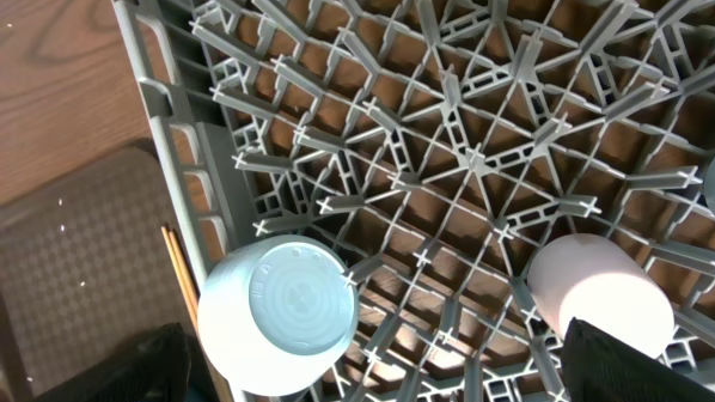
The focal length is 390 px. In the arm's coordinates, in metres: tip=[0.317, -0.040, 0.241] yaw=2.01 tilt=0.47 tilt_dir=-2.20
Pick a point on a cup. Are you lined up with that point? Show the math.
Cup: at (591, 286)
Where the gripper would land: (447, 249)
Error right in the image ≈ 0.086 m
Error up in the image ≈ -0.008 m
Image right, in the arm's axes = (cos(yaw), sin(yaw)) = (cos(2.01), sin(2.01)) = (-0.425, 0.905)
Image up, in the arm's axes = (-sin(yaw), cos(yaw)) = (-0.905, -0.425)
Move = error right · image right + error up · image up = 0.086 · (-0.425, 0.905) + (-0.008) · (-0.905, -0.425) = (-0.029, 0.081) m
New position = tip + move = (0.317, -0.040) + (-0.029, 0.081) = (0.288, 0.041) m
Distance to move = √((-0.029)² + 0.081²) = 0.086 m
Lined up (within 0.02 m)? 0.086 ≥ 0.02, so no
